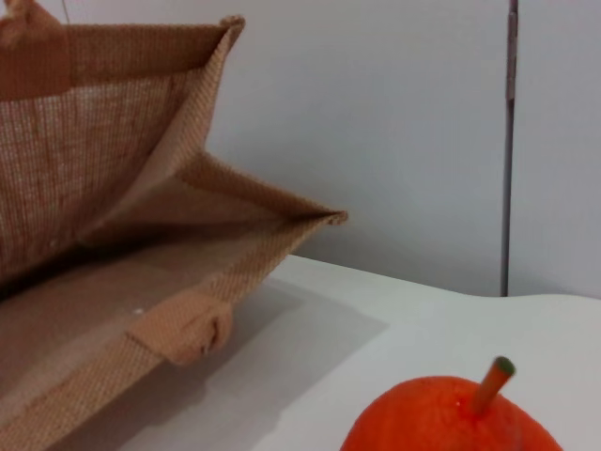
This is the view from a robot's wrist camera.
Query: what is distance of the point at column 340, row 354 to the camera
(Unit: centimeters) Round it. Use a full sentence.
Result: The range from the camera to the point at column 340, row 354 is 28 cm.
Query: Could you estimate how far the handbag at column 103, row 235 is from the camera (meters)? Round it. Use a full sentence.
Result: In camera coordinates, the handbag at column 103, row 235 has a depth of 0.33 m.
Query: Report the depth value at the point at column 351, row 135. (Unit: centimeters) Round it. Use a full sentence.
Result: From where the picture was taken, the point at column 351, row 135 is about 38 cm away.
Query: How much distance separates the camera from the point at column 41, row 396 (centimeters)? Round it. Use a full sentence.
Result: From the lens, the point at column 41, row 396 is about 21 cm away.
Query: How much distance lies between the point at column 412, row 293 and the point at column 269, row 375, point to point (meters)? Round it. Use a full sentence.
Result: Going straight from the point at column 412, row 293 to the point at column 269, row 375 covers 0.10 m.
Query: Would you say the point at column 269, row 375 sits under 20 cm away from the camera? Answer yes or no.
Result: no
